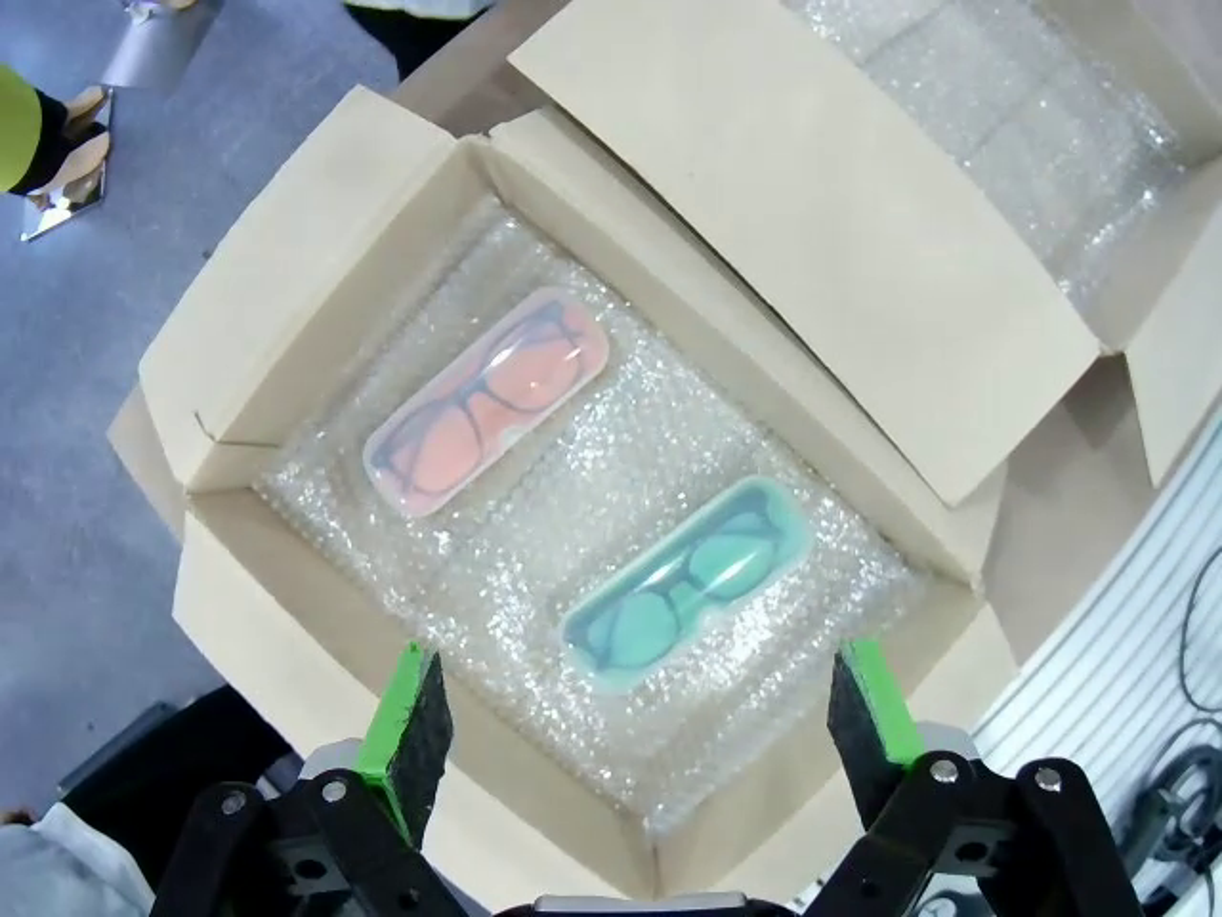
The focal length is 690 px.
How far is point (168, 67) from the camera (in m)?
1.360
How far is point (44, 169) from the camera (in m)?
1.225
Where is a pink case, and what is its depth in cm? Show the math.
Pixel: (489, 398)
Edge pixels: (380, 491), (589, 312)
Apparent span = √((589 - 380)² + (491 - 312)²) = 275 px
Physical span ≈ 17.4 cm
Depth = focal length × physical span / apparent span = 690 × 17.4 / 275 = 43.7 cm
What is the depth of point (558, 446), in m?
0.423
